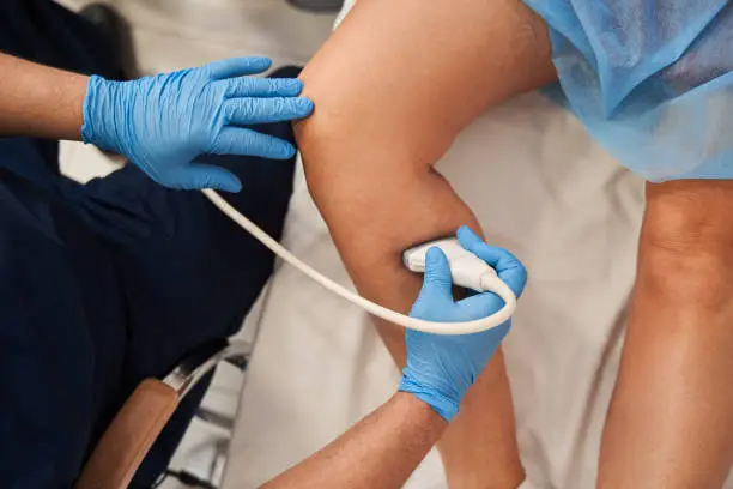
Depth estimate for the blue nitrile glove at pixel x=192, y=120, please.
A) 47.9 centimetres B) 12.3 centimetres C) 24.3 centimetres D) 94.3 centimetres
D) 94.3 centimetres
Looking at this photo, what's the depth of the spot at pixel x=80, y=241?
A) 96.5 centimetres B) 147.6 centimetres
A) 96.5 centimetres
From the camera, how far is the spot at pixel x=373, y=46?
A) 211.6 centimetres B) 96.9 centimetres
B) 96.9 centimetres
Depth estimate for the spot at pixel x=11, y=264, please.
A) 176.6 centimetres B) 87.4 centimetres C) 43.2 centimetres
B) 87.4 centimetres
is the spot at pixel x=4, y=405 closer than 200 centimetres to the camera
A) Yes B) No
A) Yes
